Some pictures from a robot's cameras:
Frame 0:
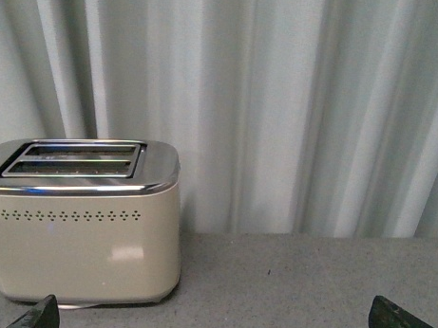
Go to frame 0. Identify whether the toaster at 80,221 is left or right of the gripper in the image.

Left

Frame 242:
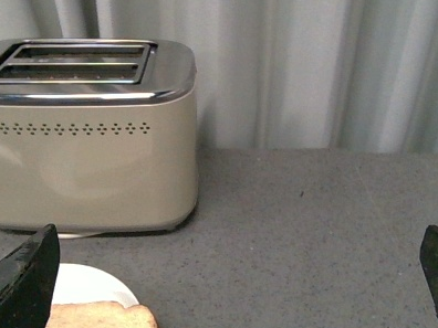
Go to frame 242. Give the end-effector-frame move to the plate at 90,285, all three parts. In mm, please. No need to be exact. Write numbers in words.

One hundred ten millimetres left / two hundred sixty-nine millimetres down / two hundred twenty-two millimetres forward

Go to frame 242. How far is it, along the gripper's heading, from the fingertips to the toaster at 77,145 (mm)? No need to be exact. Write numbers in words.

Two hundred eighty-nine millimetres

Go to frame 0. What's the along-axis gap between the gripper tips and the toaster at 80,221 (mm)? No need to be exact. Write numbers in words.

Two hundred ninety millimetres

